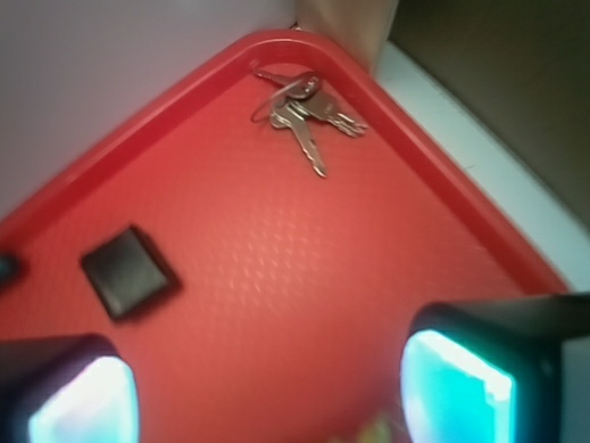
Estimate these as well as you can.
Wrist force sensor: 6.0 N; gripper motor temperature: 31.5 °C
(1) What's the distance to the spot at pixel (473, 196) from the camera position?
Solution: Around 22.3 cm.
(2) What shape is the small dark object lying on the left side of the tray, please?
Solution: Roughly a square block.
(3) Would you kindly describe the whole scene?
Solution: A red, textured tray with a raised rim holds a bunch of silver keys near its far corner and a small dark block on the left. Two dark gripper fingers with glowing bluish tips reach in from the bottom corners. Part of something yellowish is blurred at the bottom edge, and a dark object is partly visible at the left edge.
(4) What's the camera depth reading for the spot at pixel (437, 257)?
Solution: Around 23.0 cm.
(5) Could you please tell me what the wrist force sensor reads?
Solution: The wrist force sensor reads 6.0 N.
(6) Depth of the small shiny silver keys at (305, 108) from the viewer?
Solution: Around 24.7 cm.
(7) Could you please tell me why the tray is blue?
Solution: The tray is actually red, not blue.
